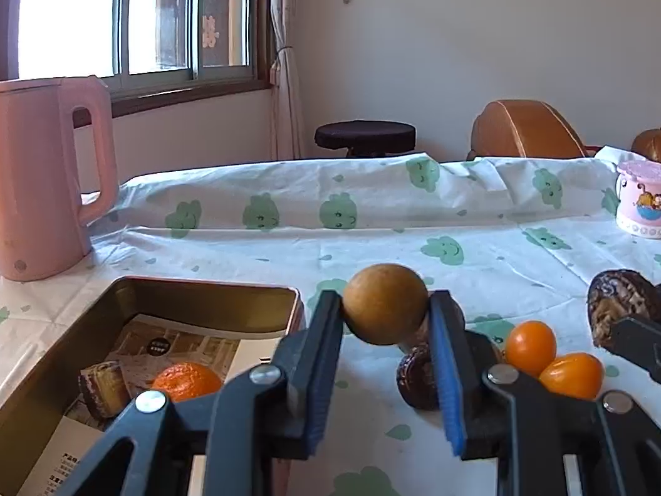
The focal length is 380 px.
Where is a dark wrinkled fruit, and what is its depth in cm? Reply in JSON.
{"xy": [619, 292], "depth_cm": 12.9}
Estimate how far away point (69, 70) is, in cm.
93.0
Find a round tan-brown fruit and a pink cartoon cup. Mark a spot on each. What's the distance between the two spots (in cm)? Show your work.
Round tan-brown fruit: pixel (386, 295), depth ≈ 11.0 cm
Pink cartoon cup: pixel (647, 187), depth ≈ 40.0 cm
Offset across the image ≈ 33.3 cm
Depth offset = 40.0 - 11.0 = 29.0 cm
Straight-line distance = √(offset across the image² + depth offset²) = √(33.3² + 29.0²) = 44.2 cm
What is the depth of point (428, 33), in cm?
235.4
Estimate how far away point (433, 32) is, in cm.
234.7
